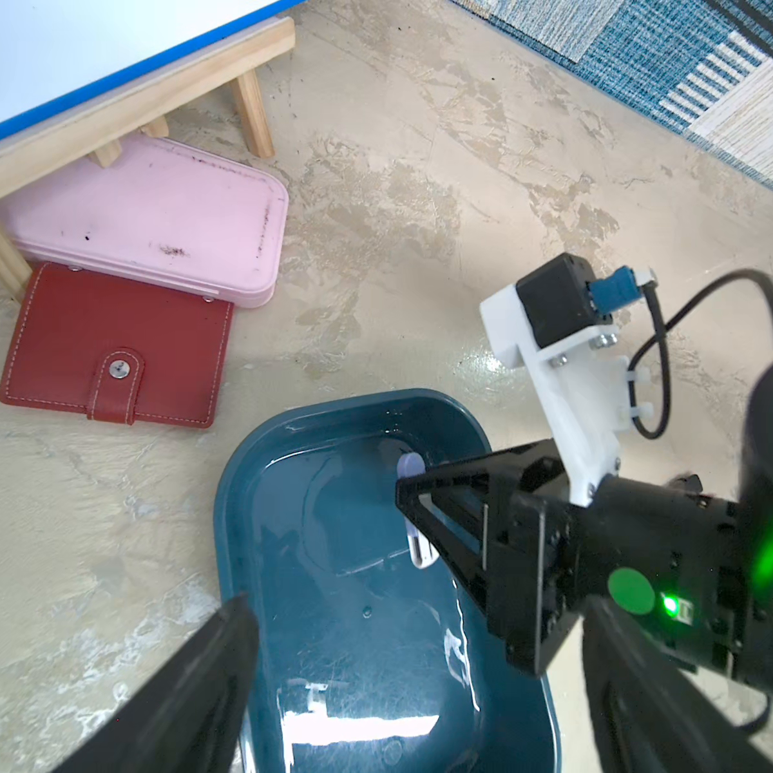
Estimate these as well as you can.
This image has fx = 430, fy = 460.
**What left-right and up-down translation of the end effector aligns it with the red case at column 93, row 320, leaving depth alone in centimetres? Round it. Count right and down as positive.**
(-19, +0)

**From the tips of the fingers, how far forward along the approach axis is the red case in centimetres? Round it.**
17

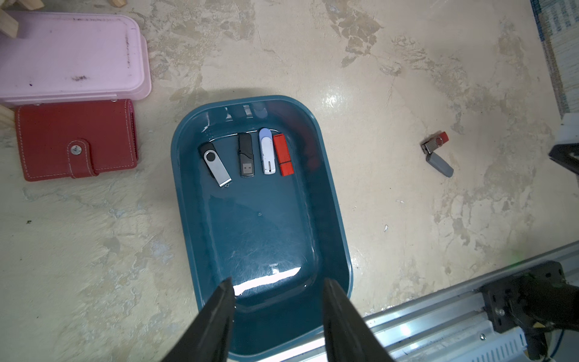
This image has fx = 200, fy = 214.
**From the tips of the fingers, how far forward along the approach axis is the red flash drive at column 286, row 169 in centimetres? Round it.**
19

